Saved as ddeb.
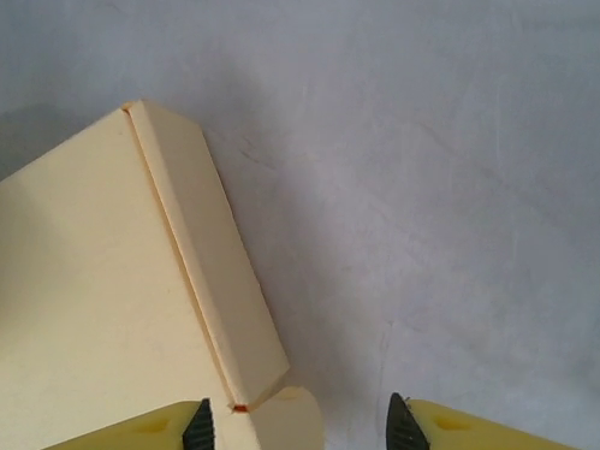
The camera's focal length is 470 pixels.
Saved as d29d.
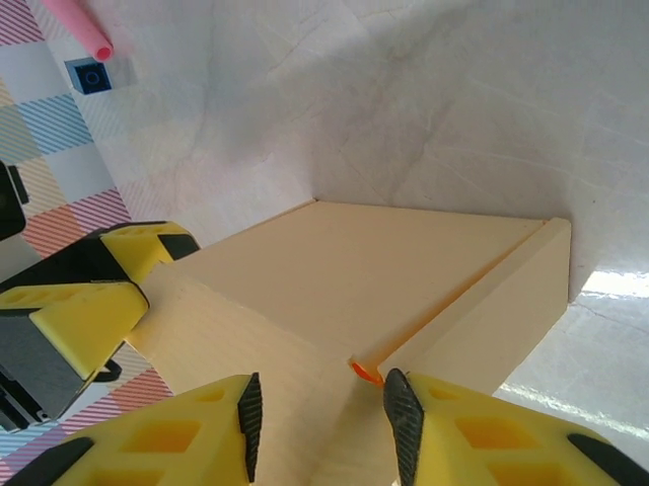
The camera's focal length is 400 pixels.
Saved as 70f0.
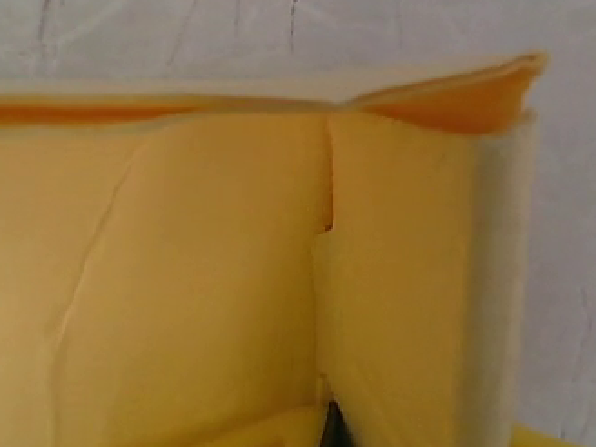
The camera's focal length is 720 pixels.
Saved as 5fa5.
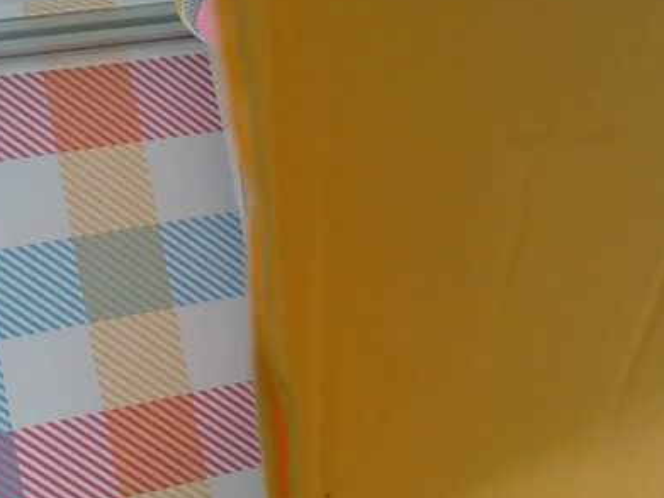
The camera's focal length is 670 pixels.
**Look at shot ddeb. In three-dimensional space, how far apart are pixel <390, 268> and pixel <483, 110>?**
61mm

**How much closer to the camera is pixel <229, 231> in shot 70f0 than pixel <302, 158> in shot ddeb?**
92mm

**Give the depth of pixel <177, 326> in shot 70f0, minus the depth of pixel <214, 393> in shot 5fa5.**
-572mm

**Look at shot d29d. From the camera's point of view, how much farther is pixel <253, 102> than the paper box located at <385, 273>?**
126mm

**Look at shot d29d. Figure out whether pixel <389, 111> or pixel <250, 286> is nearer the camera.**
Pixel <250, 286>

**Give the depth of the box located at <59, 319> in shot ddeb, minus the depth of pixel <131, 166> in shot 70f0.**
79mm

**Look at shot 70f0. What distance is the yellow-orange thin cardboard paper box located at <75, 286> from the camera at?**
80mm

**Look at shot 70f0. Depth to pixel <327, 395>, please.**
89mm

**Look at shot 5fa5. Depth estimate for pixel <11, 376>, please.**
606mm

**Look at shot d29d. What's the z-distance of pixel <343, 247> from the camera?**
173mm

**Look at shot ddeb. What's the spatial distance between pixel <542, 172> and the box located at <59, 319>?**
168mm

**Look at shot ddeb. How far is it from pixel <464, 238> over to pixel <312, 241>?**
53mm

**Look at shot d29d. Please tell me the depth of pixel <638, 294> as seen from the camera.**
139mm

